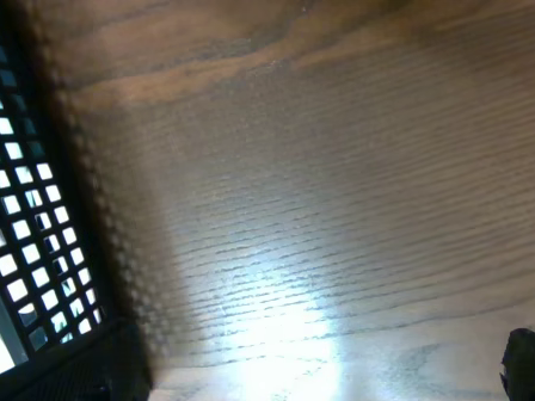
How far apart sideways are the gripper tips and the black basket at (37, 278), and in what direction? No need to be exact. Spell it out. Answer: fourteen centimetres to the left
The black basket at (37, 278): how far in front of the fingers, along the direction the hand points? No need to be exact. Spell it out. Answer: eight centimetres
